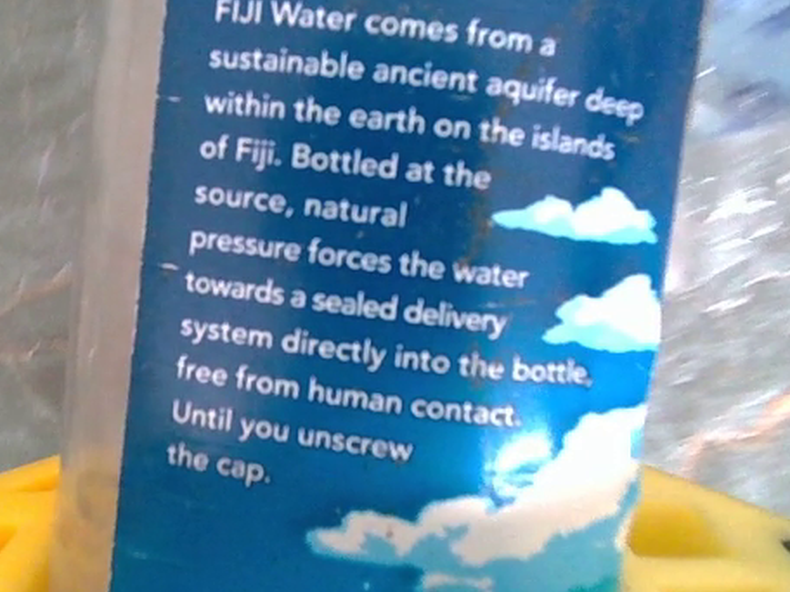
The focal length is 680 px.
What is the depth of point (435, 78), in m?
0.05
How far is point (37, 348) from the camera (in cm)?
13.5
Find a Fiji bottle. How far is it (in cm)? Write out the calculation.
Location: (399, 231)
Edges: (95, 189), (668, 242)
Size in the image = sqrt((668 - 95)**2 + (242 - 189)**2) = 575 px
Real size ~ 4.3 cm
Depth = focal length * real size / size in the image = 680 * 4.3 / 575 = 5.1 cm
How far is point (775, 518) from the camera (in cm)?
6.7
